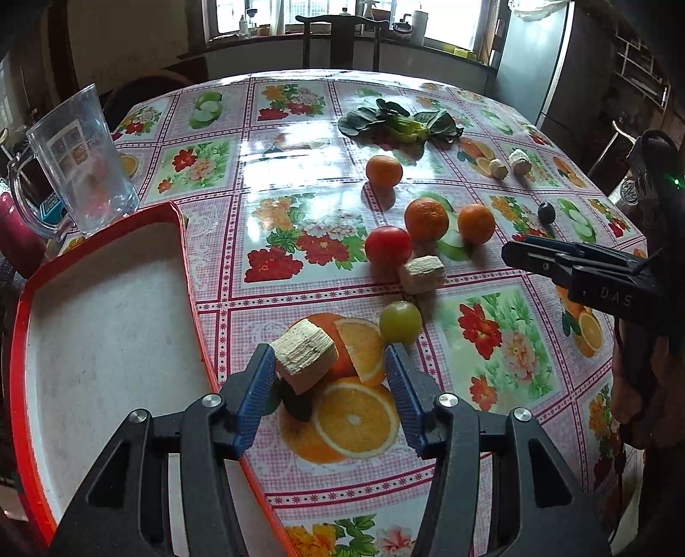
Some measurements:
Query: Sweeping upward from the bottom border of the picture, would the beige cob chunk be reached after the dark plum?
A) no
B) yes
Result: A)
Query: If a person has spotted the dark plum, is looking leftward in the picture the right advice for finding the beige cob chunk?
A) no
B) yes
Result: B)
Query: Is the red-rimmed white tray located at (107,325)'s pixel x-coordinate greater than half the image width?
A) no
B) yes
Result: A)
Query: If I poke the right side of the dark plum, as seen in the image, does it move closer to the green grape located at (400,321)?
A) yes
B) no
Result: A)
Query: Counting pixel rows from the top of the image, which of the beige cob chunk or the red tomato located at (387,246) has the higher row index?
A) the beige cob chunk
B) the red tomato
Result: A)
